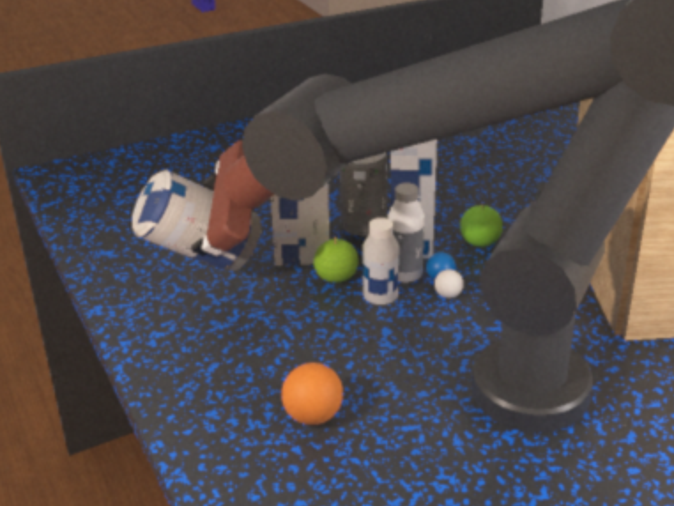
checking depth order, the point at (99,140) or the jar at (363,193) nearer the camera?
The jar at (363,193).
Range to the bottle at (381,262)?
1.21 meters.
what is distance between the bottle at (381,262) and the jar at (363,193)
0.16 meters.
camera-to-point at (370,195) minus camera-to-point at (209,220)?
0.19 meters.
